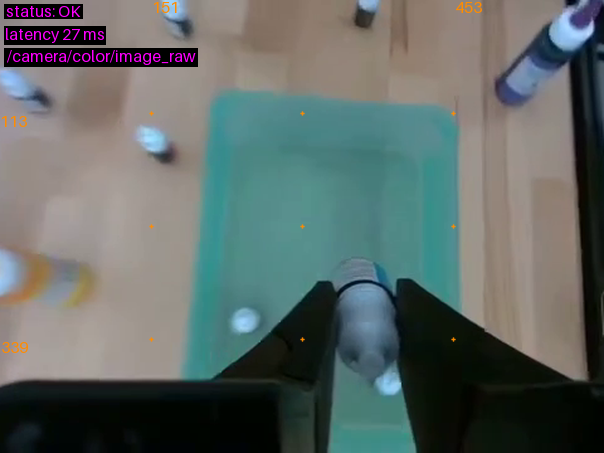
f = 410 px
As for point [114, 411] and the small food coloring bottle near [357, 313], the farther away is the small food coloring bottle near [357, 313].
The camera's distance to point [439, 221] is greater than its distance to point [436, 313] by 26.8 cm.
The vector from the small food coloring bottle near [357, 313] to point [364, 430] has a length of 25.9 cm.
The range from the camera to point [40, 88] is 35.0 cm.
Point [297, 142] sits 35.9 cm from the camera.
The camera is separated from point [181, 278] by 32.8 cm.
